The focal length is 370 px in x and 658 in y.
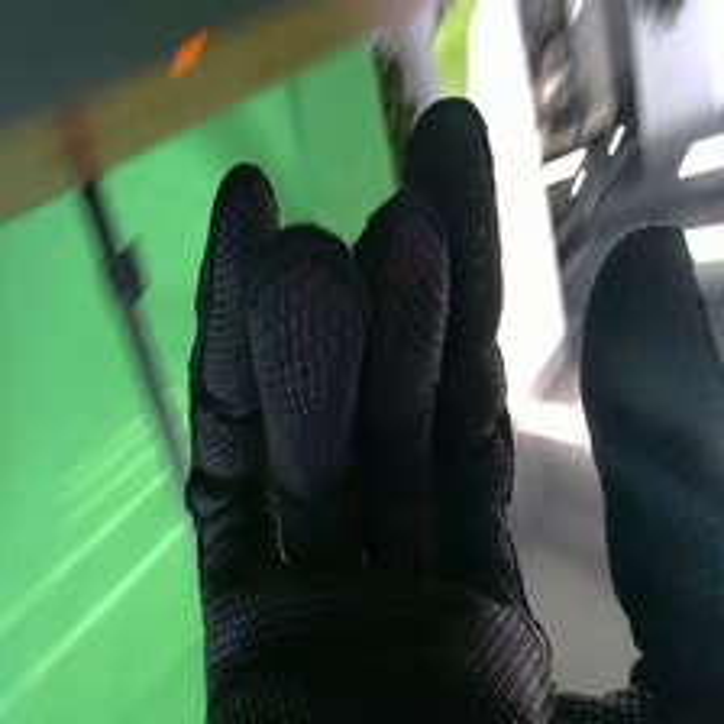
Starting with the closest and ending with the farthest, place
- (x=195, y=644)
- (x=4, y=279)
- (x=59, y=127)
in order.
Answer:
(x=59, y=127) < (x=4, y=279) < (x=195, y=644)

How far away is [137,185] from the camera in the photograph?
106.5 cm

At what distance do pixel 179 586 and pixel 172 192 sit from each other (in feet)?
2.29

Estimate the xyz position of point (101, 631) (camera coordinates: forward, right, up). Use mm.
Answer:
(1032, -753, -437)

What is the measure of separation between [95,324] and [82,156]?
2.830 feet

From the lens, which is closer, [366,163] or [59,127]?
[59,127]

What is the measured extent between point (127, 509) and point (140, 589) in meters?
0.15

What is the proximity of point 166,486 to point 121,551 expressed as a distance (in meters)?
0.15

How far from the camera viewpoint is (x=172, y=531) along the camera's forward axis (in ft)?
3.73

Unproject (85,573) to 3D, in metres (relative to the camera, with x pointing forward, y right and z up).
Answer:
(1.004, -0.778, -0.334)

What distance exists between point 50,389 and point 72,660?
42.4 cm

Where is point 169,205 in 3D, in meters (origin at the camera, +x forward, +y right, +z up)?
(1.110, -0.599, 0.266)

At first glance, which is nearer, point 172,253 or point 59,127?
point 59,127

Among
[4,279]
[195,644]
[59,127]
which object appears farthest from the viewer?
[195,644]

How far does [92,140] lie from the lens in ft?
0.98

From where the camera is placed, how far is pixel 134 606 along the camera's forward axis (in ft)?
3.54

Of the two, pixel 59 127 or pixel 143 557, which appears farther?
pixel 143 557

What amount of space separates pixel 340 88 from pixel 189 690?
126.7 cm

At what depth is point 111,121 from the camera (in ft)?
0.97

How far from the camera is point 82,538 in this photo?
1.00 metres

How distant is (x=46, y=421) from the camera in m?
0.95

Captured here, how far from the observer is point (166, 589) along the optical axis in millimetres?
1131

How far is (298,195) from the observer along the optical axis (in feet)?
4.19
